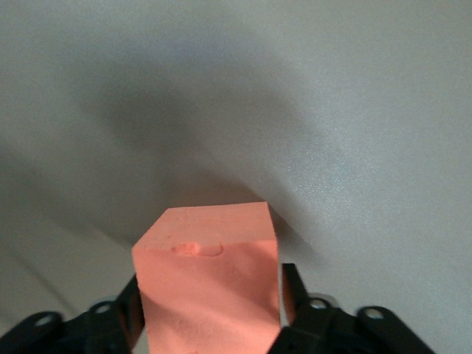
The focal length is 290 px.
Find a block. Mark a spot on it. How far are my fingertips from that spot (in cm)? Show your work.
Where the fingertips would meet: pixel (219, 282), depth ~ 16.4 cm
Block: pixel (205, 261), depth ~ 12.1 cm
Ahead = object depth - fingertip depth = 12.1 - 16.4 = -4.3 cm
Right of the fingertips ~ -0.3 cm
Down from the fingertips ~ -2.5 cm
Distance = sqrt(ahead**2 + right**2 + down**2) = sqrt((-4.3)**2 + (-0.3)**2 + (-2.5)**2) = 5.0 cm
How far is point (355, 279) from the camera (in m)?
0.181
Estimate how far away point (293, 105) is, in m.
0.164
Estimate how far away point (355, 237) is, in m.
0.176
